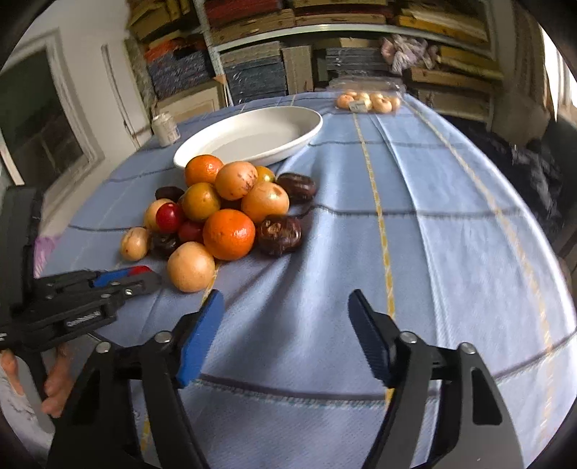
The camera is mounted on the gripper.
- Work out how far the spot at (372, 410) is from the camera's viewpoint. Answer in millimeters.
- 94mm
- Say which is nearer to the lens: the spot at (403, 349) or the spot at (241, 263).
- the spot at (403, 349)
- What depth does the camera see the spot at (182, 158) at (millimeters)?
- 335mm
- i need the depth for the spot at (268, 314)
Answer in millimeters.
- 154mm
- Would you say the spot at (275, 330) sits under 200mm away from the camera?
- yes
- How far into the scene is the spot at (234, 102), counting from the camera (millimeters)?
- 1297mm
